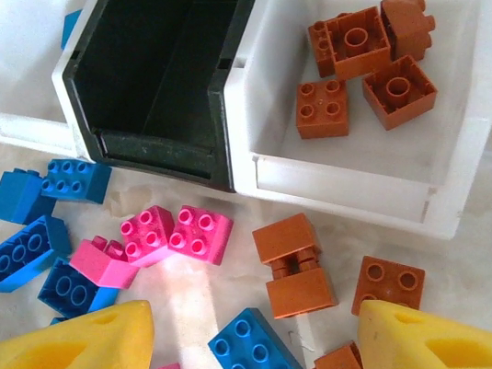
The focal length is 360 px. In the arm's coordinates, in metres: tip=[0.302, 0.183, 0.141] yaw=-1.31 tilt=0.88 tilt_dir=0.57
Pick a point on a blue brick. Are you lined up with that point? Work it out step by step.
Blue brick: at (258, 364)
Where the gripper would land if lowered vertically: (332, 322)
Gap right in the picture ≈ -0.038 m
Gap up in the picture ≈ -0.021 m
Picture right, in the arm's axes = (cos(yaw), sin(yaw)) = (cos(-1.31), sin(-1.31)) = (0.258, -0.966)
Picture up, in the arm's axes = (-sin(yaw), cos(yaw)) = (0.966, 0.258)
Move = gap right · picture right + gap up · picture up = -0.038 · (0.258, -0.966) + (-0.021) · (0.966, 0.258) = (-0.030, 0.031) m
Target = tip + move = (0.302, 0.183) + (-0.030, 0.031) = (0.272, 0.214) m
Length of the move = √((-0.030)² + 0.031²) = 0.043 m
Lined up (within 0.02 m)? 0.043 ≥ 0.02, so no
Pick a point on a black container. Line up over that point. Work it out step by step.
Black container: at (146, 72)
Where the gripper would land if lowered vertically: (332, 322)
Gap right in the picture ≈ -0.127 m
Gap up in the picture ≈ 0.187 m
Picture right, in the arm's axes = (cos(yaw), sin(yaw)) = (cos(-1.31), sin(-1.31)) = (0.258, -0.966)
Picture up, in the arm's axes = (-sin(yaw), cos(yaw)) = (0.966, 0.258)
Move = gap right · picture right + gap up · picture up = -0.127 · (0.258, -0.966) + 0.187 · (0.966, 0.258) = (0.148, 0.171) m
Target = tip + move = (0.302, 0.183) + (0.148, 0.171) = (0.450, 0.354) m
Length of the move = √(0.148² + 0.171²) = 0.226 m
Lined up before moving (within 0.02 m)? 0.226 ≥ 0.02, so no
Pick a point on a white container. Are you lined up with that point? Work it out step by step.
White container: at (355, 176)
Where the gripper would land if lowered vertically: (332, 322)
Gap right in the picture ≈ 0.025 m
Gap up in the picture ≈ 0.069 m
Picture right, in the arm's axes = (cos(yaw), sin(yaw)) = (cos(-1.31), sin(-1.31)) = (0.258, -0.966)
Picture up, in the arm's axes = (-sin(yaw), cos(yaw)) = (0.966, 0.258)
Move = gap right · picture right + gap up · picture up = 0.025 · (0.258, -0.966) + 0.069 · (0.966, 0.258) = (0.073, -0.006) m
Target = tip + move = (0.302, 0.183) + (0.073, -0.006) = (0.375, 0.177) m
Length of the move = √(0.073² + (-0.006)²) = 0.073 m
Lined up (within 0.02 m)? 0.073 ≥ 0.02, so no
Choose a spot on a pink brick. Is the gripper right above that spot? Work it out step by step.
Pink brick: at (201, 233)
Where the gripper would land if lowered vertically: (332, 322)
Gap right in the picture ≈ -0.075 m
Gap up in the picture ≈ 0.054 m
Picture right, in the arm's axes = (cos(yaw), sin(yaw)) = (cos(-1.31), sin(-1.31)) = (0.258, -0.966)
Picture up, in the arm's axes = (-sin(yaw), cos(yaw)) = (0.966, 0.258)
Move = gap right · picture right + gap up · picture up = -0.075 · (0.258, -0.966) + 0.054 · (0.966, 0.258) = (0.033, 0.086) m
Target = tip + move = (0.302, 0.183) + (0.033, 0.086) = (0.335, 0.269) m
Length of the move = √(0.033² + 0.086²) = 0.092 m
Lined up (within 0.02 m)? 0.092 ≥ 0.02, so no
